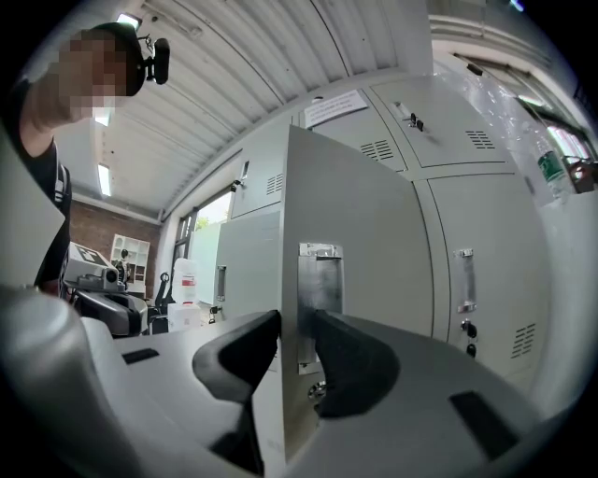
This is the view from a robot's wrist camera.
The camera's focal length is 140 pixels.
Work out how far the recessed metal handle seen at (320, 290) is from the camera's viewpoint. 11.1 cm
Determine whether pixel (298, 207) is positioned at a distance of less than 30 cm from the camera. Yes
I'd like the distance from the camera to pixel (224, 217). 197.7 cm
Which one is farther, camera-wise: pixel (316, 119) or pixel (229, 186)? Pixel (229, 186)
